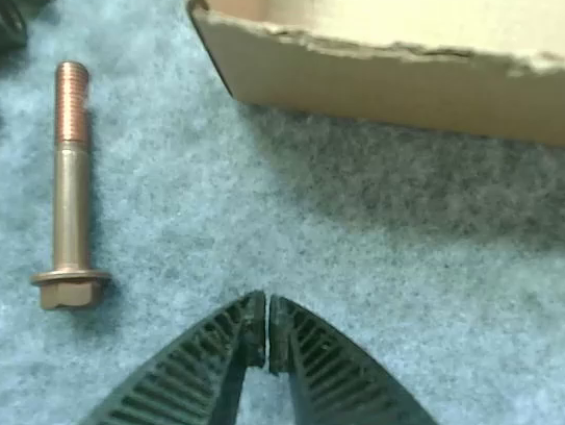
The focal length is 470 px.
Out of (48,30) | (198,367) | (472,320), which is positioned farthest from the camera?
(48,30)

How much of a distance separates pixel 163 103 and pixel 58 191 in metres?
0.040

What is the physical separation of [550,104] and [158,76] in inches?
4.28

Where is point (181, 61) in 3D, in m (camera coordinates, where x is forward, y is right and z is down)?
(0.147, -0.031, -0.046)

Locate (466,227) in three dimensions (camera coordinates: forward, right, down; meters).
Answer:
(0.133, 0.053, 0.004)

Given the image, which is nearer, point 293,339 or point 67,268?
point 293,339

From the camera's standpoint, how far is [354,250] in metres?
0.134

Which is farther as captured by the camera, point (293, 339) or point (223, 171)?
point (223, 171)

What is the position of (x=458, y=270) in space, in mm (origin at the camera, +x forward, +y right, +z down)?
(131, 50, 16)

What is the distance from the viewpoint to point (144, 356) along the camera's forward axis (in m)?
0.135

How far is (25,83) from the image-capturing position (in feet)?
0.492

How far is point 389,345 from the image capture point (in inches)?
5.11

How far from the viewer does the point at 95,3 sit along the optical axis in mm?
152

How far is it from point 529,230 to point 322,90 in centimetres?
7.1

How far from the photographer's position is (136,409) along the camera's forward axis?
0.085 meters

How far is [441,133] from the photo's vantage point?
0.450 feet

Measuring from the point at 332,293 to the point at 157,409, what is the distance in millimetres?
62

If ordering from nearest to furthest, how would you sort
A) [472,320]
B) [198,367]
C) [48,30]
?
[198,367], [472,320], [48,30]

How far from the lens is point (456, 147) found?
0.447 ft

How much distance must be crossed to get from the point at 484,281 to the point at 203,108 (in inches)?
3.80

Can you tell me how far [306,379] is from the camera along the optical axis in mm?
95

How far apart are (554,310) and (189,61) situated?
0.129 meters

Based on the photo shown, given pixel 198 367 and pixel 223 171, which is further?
pixel 223 171
